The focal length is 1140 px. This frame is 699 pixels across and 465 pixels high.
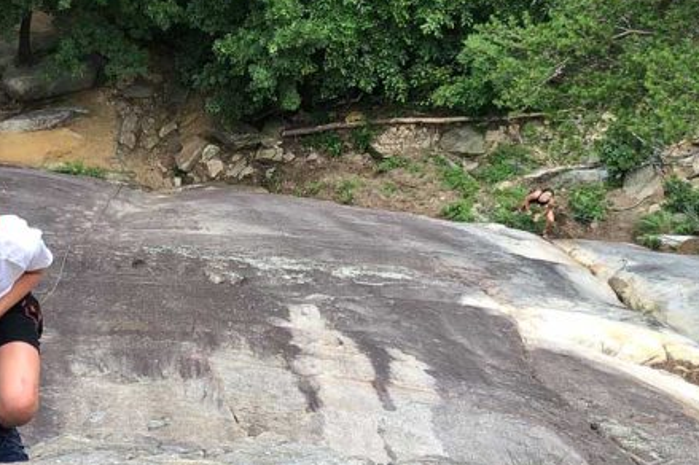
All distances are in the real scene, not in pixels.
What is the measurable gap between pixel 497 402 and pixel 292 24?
10882mm

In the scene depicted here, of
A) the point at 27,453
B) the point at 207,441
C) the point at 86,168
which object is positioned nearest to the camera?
the point at 27,453

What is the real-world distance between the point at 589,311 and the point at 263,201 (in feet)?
13.0

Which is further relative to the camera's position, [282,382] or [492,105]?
[492,105]

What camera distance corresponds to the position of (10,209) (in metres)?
11.4

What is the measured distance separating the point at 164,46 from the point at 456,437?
46.2 feet

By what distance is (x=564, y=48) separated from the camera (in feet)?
35.9

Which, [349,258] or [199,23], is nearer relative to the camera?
[349,258]

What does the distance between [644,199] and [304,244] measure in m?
7.92

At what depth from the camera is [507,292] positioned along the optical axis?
34.0 feet

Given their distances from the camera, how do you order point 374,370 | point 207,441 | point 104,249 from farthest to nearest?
point 104,249 > point 374,370 > point 207,441

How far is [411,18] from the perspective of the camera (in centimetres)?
1833

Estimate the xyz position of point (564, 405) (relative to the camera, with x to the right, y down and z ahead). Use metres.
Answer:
(1.46, 1.18, 8.02)

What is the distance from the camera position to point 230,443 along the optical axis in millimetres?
6278

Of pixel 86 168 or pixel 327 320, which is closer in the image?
pixel 327 320

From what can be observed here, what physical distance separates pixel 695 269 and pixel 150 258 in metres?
5.79

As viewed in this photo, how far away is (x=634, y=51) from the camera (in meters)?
10.4

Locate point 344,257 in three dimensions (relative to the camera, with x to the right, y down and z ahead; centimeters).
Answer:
(-5, 23, 1047)

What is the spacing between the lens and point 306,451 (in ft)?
18.7

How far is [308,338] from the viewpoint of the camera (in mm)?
8313

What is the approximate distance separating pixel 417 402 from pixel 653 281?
506cm

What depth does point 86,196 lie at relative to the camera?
12.3m

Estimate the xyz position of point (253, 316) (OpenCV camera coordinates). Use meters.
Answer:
(-0.72, 0.63, 8.55)
